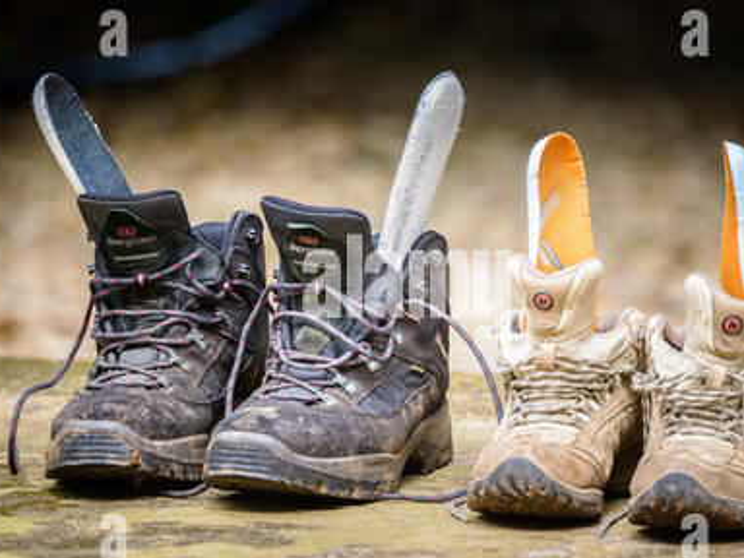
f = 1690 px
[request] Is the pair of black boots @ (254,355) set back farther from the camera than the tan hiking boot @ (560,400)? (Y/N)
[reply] Y
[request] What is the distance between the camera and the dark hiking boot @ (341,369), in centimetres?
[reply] It's roughly 116.5 cm from the lens.
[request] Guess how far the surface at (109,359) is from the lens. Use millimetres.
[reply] 1209 mm, roughly.
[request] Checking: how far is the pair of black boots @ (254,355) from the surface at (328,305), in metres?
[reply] About 0.120 m, straight-line.
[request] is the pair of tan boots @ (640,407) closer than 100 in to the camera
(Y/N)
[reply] Y
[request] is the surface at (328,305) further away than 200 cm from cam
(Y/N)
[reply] N
